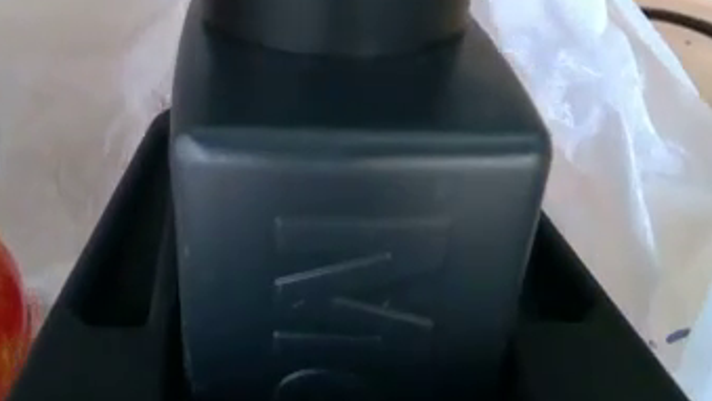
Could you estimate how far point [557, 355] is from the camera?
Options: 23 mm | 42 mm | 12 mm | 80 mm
80 mm
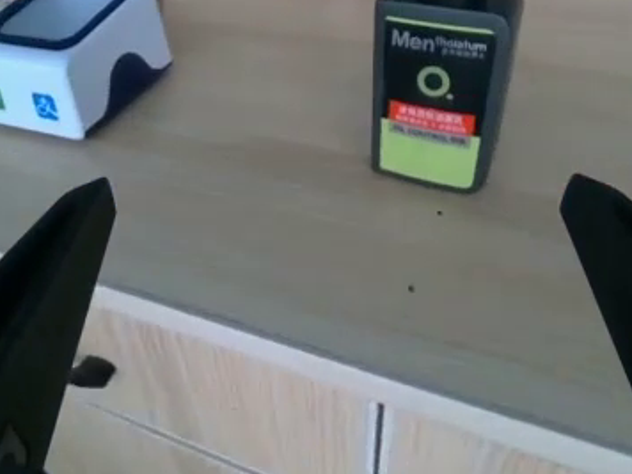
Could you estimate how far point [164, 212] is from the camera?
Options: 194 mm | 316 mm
316 mm
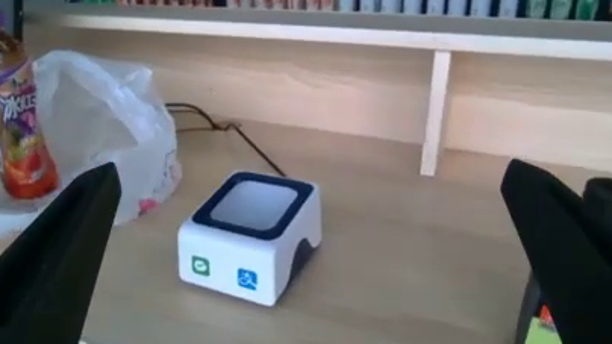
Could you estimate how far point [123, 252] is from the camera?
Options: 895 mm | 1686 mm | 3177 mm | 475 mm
475 mm
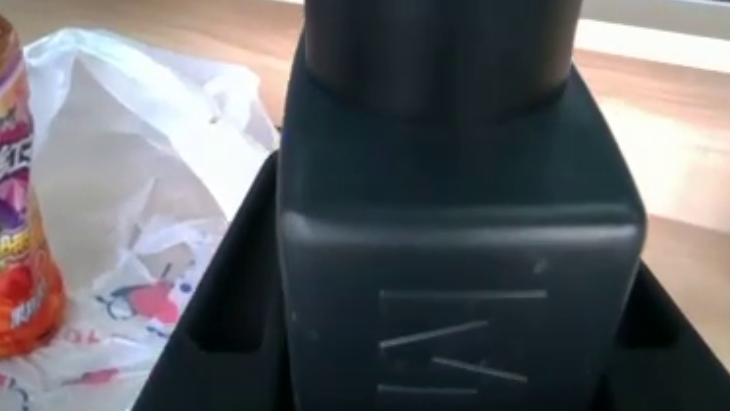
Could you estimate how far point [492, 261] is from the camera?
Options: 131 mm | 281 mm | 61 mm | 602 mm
61 mm
